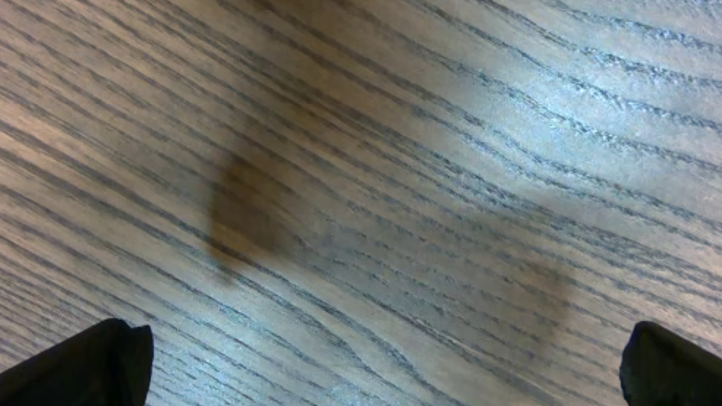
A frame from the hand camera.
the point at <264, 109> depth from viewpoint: 11 cm.
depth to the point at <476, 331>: 12 cm.
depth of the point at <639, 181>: 11 cm.
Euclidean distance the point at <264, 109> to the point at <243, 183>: 2 cm.
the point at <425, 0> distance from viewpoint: 10 cm.
